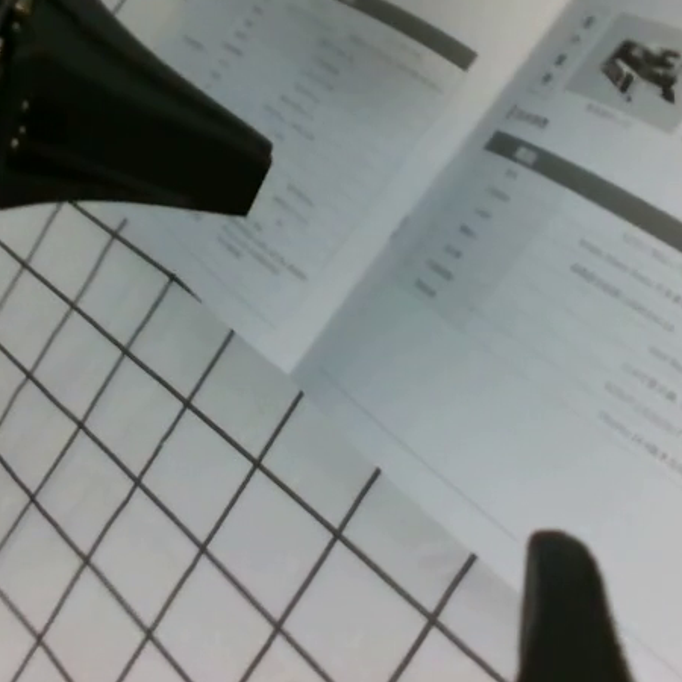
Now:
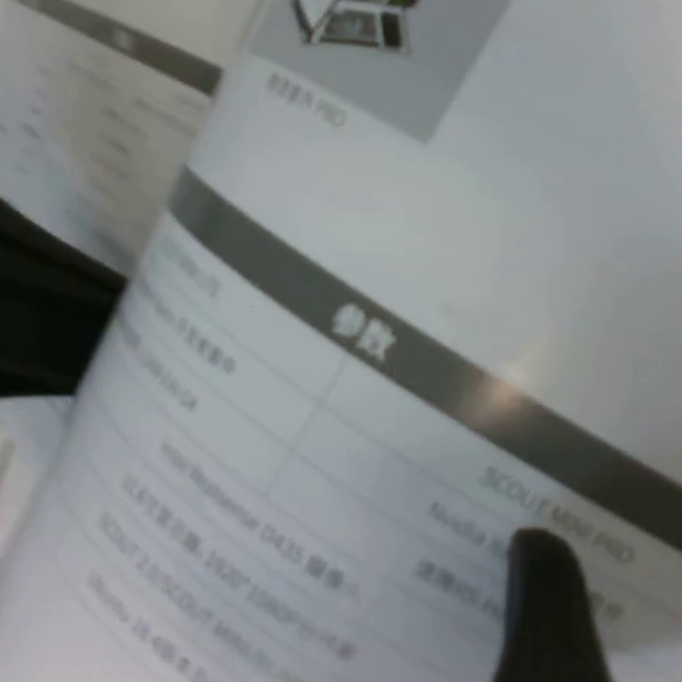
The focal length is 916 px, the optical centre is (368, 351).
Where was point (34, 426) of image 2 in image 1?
[196, 261]
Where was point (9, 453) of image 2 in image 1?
[154, 285]
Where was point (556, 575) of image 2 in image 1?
on the gripper
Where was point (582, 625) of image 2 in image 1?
on the gripper
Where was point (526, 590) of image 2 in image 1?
on the gripper
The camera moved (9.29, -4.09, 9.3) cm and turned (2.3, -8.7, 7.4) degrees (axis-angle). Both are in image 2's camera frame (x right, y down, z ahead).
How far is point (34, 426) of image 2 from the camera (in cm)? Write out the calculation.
In image 1: (196, 261)
Lens distortion: small
Corrected for the turn = (196, 261) rotated by (-2.3, 8.7, -7.4) degrees = (329, 313)
Parallax in x = 329 - 34 = 295 px
Pixels from centre = 329 - 368 = -39 px
Depth = (focal length * move right - pixels from centre * move ahead) / parallax = (916 * 9.29 - (-39) * 9.3) / 295 = (8509.64 - (-362.7)) / 295 = 8872.34 / 295 = 30.1 cm
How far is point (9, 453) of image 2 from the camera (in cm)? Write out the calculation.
In image 1: (154, 285)
Lens distortion: small
Corrected for the turn = (154, 285) rotated by (-2.3, 8.7, -7.4) degrees = (292, 342)
Parallax in x = 292 - 9 = 283 px
Pixels from centre = 292 - 368 = -76 px
Depth = (focal length * move right - pixels from centre * move ahead) / parallax = (916 * 9.29 - (-76) * 9.3) / 283 = (8509.64 - (-706.8)) / 283 = 9216.44 / 283 = 32.6 cm
